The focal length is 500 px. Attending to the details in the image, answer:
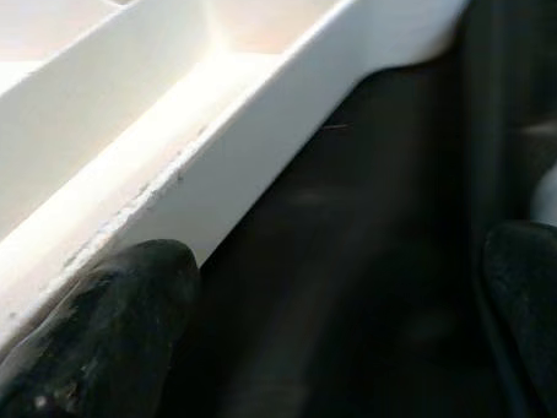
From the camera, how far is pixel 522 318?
0.084 m

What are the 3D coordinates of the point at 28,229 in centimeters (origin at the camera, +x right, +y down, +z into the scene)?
(-7.2, 0.6, 14.6)

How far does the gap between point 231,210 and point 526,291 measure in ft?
0.219

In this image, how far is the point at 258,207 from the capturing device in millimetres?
138

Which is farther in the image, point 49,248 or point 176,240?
point 49,248

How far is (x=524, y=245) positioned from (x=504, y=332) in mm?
17

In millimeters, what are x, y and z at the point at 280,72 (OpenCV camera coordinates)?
(1, -31, 111)

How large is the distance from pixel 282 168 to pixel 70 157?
67 mm

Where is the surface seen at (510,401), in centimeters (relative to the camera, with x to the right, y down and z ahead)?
(4.2, 3.5, 8.9)

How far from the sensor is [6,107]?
0.130m

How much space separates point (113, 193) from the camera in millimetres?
152

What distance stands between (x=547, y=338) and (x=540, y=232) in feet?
0.065

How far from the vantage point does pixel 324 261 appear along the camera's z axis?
12.7 cm

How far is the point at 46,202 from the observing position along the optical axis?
15.2cm

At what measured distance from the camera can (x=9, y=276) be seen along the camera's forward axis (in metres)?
0.136

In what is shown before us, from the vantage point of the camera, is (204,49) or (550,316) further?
(204,49)

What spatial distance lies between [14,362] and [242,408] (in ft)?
0.182

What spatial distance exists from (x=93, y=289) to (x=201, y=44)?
0.135 meters

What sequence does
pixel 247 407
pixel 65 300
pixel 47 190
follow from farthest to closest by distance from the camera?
pixel 47 190 → pixel 247 407 → pixel 65 300

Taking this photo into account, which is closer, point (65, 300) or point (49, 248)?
point (65, 300)

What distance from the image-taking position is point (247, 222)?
0.135 meters

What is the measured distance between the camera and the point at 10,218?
5.67 inches

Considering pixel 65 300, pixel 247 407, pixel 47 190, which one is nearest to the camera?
pixel 65 300
